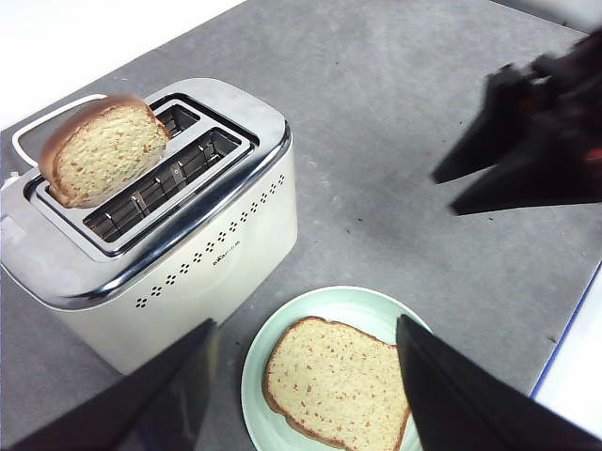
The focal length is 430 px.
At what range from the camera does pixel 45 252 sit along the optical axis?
1.019 feet

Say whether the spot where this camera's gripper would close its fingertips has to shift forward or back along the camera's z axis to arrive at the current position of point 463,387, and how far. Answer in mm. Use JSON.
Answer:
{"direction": "back", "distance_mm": 42}

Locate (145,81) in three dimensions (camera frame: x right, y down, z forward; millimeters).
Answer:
(-280, -250, 740)

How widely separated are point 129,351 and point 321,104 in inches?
19.04

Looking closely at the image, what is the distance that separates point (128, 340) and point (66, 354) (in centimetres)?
15.6

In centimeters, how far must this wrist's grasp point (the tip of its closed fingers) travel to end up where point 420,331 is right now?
3.2

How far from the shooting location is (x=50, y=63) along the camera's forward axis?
67.2 cm

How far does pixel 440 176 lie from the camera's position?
344 millimetres

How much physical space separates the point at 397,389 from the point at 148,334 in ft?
0.74

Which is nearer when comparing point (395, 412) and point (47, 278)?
point (47, 278)

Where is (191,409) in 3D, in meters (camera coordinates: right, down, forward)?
(-0.028, 0.043, 0.101)

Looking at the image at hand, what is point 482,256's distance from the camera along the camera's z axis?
0.52 meters

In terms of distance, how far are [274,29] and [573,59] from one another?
67.4cm

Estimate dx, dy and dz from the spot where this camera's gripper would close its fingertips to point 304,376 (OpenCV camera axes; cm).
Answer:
(-0.5, 11.2, 27.8)

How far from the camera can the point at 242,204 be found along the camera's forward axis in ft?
1.17

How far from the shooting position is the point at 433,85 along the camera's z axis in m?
0.73

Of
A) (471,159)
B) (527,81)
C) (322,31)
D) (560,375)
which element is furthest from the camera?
(322,31)

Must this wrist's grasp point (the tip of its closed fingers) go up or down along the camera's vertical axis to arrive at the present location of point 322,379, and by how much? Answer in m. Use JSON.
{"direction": "down", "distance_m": 0.114}

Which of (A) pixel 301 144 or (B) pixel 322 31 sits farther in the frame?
(B) pixel 322 31

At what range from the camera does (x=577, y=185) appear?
9.86 inches

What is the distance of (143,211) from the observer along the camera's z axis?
36.9 centimetres

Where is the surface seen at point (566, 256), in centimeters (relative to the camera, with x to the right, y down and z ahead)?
(31.1, 3.7, 51.7)

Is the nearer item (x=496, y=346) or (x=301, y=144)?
(x=496, y=346)

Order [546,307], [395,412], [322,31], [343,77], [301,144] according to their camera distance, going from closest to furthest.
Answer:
[395,412] → [546,307] → [301,144] → [343,77] → [322,31]

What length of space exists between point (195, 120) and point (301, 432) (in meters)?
0.31

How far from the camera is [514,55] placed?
0.77 m

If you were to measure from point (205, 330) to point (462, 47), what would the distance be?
83.0 centimetres
